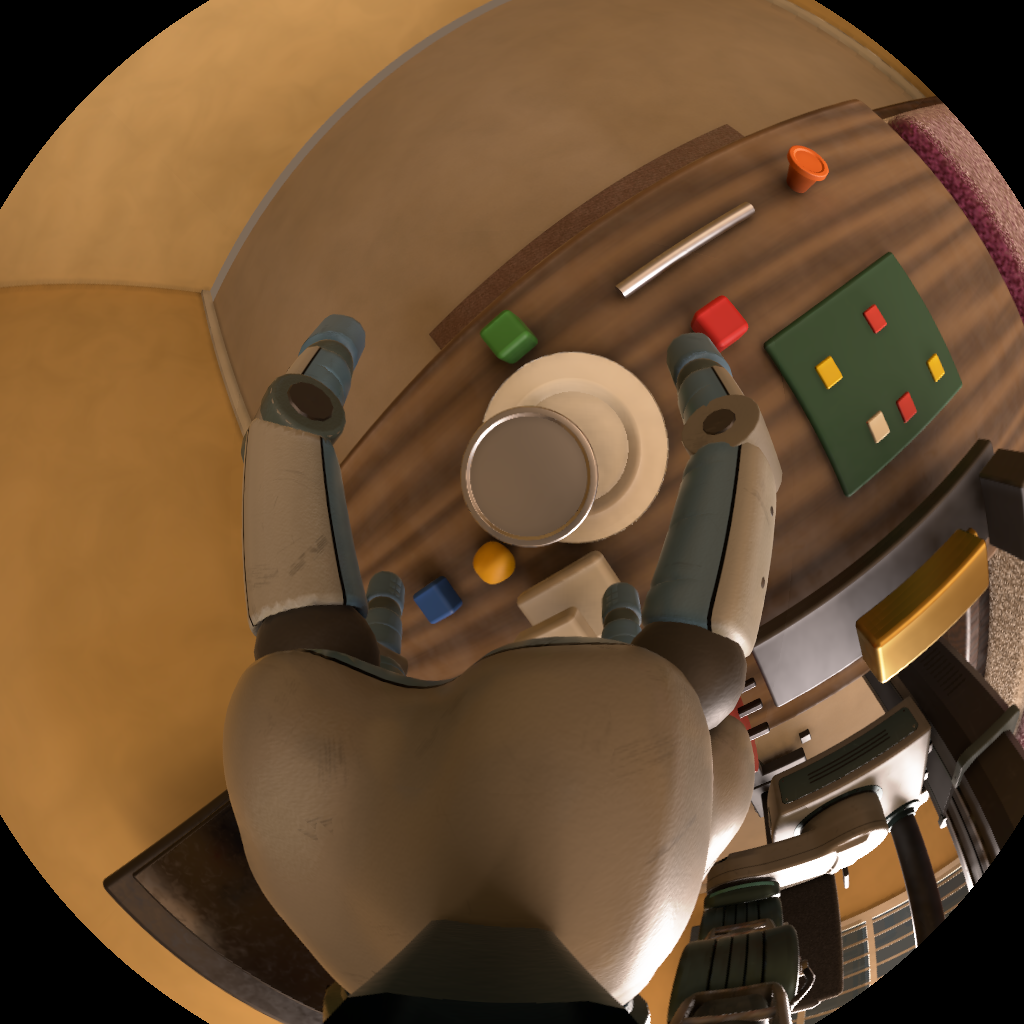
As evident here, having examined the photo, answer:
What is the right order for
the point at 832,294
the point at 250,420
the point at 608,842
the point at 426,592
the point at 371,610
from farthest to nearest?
the point at 250,420 > the point at 426,592 > the point at 832,294 > the point at 371,610 > the point at 608,842

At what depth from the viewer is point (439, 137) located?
0.960 m

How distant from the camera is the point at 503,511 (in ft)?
0.795

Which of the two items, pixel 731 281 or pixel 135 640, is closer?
pixel 731 281

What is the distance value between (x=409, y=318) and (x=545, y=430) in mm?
1268

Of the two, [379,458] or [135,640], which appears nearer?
[379,458]

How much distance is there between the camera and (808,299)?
21.6 cm

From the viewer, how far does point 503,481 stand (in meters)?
0.240

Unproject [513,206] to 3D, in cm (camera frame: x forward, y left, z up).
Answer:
(96.8, -0.5, 110.7)

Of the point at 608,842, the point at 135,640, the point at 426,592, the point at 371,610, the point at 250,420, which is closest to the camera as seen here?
the point at 608,842

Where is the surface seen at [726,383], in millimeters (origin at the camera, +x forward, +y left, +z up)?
(79, -57, 34)

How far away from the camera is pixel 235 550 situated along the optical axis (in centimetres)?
131.3

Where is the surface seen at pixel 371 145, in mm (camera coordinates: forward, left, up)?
(1063, 738, 1926)

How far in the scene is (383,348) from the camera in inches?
50.07

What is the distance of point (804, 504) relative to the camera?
0.864 ft

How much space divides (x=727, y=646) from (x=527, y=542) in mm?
194

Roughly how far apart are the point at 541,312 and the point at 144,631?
1.619m

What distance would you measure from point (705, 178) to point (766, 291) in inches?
5.67

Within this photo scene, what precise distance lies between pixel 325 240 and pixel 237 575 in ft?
5.516

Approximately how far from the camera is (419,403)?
0.384 metres

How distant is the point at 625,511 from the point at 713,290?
0.231m

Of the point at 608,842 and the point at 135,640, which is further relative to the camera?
the point at 135,640

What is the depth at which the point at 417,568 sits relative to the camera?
434 millimetres
